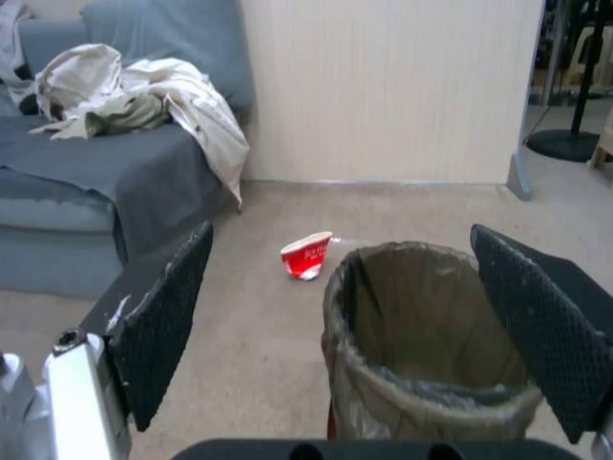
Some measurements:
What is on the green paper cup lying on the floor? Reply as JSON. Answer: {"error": "the cup on the floor is not green", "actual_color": "red and white", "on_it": "white markings"}
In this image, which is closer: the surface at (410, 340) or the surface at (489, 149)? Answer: The surface at (410, 340) is nearer the lens.
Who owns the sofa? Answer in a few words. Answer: Can't tell from the photo.
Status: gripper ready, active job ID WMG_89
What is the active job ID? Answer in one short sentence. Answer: The active job ID is WMG_89.
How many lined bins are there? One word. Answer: One
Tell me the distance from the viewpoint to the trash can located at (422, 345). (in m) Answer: Depth: 0.51 m.
